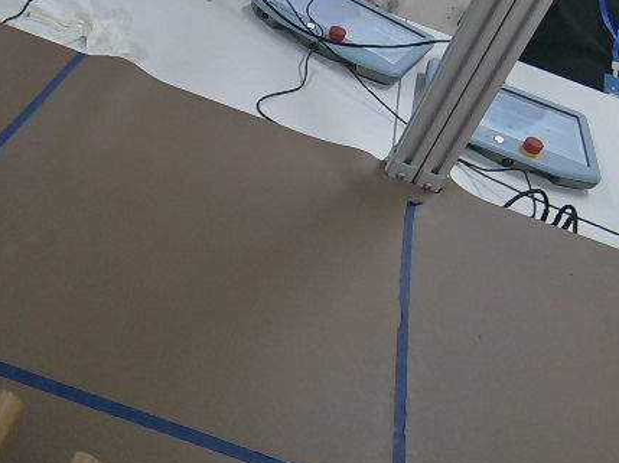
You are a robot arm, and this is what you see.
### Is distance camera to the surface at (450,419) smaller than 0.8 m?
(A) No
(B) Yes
(B)

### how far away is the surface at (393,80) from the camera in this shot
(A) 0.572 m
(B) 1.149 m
(B)

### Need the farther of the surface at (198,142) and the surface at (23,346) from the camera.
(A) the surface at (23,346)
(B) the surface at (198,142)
(B)

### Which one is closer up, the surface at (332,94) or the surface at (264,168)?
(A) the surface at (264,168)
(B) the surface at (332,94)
(A)

